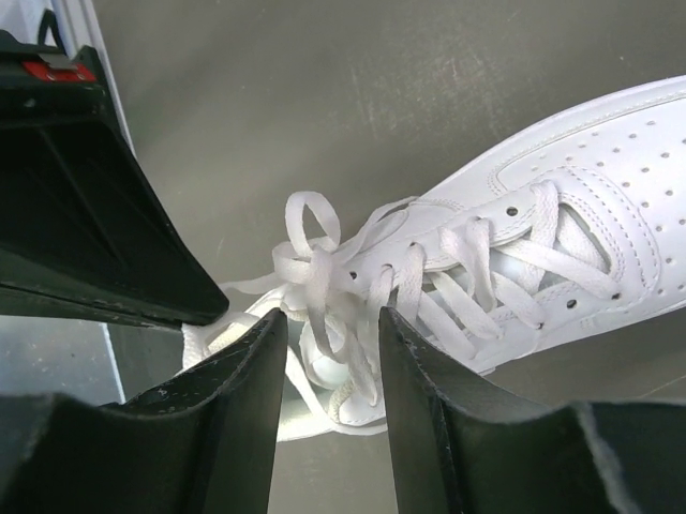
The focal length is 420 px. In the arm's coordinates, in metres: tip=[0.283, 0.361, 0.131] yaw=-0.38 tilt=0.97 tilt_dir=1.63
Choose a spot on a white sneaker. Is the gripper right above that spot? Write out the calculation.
White sneaker: at (549, 245)
Going straight down, the gripper lands at: (334, 317)
Offset right in the picture ≈ 0.066 m
Offset up in the picture ≈ 0.026 m
Picture right, in the arm's axes = (cos(yaw), sin(yaw)) = (cos(-0.38), sin(-0.38)) = (0.929, -0.371)
Picture up, in the arm's axes = (-sin(yaw), cos(yaw)) = (0.371, 0.929)
Move = offset right · picture right + offset up · picture up = 0.066 · (0.929, -0.371) + 0.026 · (0.371, 0.929) = (0.071, 0.000) m
Target = tip + move = (0.283, 0.361) + (0.071, 0.000) = (0.354, 0.361) m
Distance to move = √(0.071² + 0.000²) = 0.071 m
Lined up (within 0.02 m)? 0.071 ≥ 0.02, so no
